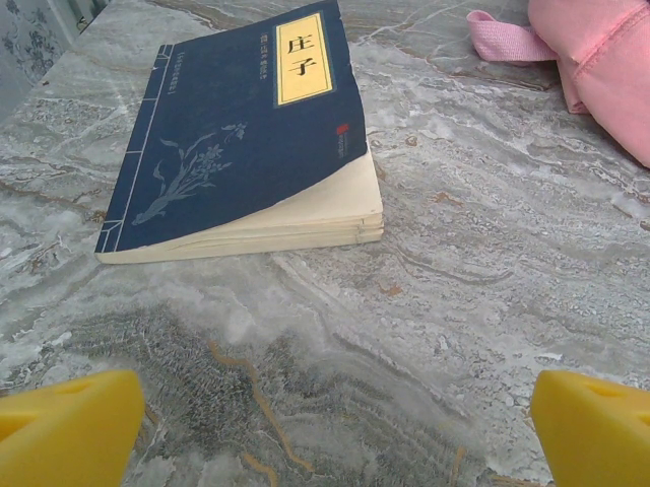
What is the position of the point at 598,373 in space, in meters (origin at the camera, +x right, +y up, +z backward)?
(0.102, -0.049, -0.149)

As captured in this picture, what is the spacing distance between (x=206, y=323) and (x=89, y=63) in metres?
0.246

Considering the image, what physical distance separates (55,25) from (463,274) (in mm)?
429

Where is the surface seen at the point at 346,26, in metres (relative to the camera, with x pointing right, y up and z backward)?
(0.013, 0.174, -0.316)

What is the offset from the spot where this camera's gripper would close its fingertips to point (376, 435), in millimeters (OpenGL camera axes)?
(15, -32, -46)

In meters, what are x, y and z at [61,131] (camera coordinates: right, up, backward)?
(-0.167, 0.070, -0.245)

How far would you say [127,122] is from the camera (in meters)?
0.249

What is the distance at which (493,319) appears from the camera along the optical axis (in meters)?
0.163

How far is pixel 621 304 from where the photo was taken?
0.166 m

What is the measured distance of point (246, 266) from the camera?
0.597 feet

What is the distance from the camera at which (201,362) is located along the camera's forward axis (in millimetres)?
155

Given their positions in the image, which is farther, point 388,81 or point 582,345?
point 388,81

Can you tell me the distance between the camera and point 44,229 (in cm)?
19.8

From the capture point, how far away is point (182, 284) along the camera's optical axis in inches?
6.96

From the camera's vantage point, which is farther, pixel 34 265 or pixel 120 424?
pixel 34 265

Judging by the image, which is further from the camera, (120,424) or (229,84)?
(229,84)

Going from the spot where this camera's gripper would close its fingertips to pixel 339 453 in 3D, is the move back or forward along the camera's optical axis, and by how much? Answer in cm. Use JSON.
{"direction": "forward", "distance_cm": 4.2}

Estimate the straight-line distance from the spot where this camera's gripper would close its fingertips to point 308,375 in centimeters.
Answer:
6.1

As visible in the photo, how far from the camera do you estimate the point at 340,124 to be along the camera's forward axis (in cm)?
18.5

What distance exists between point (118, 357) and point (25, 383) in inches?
1.36

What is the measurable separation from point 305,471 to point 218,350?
5.6 cm

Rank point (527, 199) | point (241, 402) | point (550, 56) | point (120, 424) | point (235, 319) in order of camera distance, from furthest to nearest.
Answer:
point (550, 56) → point (527, 199) → point (235, 319) → point (241, 402) → point (120, 424)

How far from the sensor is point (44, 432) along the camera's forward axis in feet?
0.214

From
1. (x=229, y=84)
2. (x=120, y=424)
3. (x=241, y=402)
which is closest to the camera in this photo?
(x=120, y=424)

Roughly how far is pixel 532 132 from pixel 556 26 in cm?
6.7

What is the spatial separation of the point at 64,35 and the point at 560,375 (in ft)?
1.588

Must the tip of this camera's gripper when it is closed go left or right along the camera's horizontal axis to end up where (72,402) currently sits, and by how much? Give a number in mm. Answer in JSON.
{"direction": "left", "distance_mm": 50}
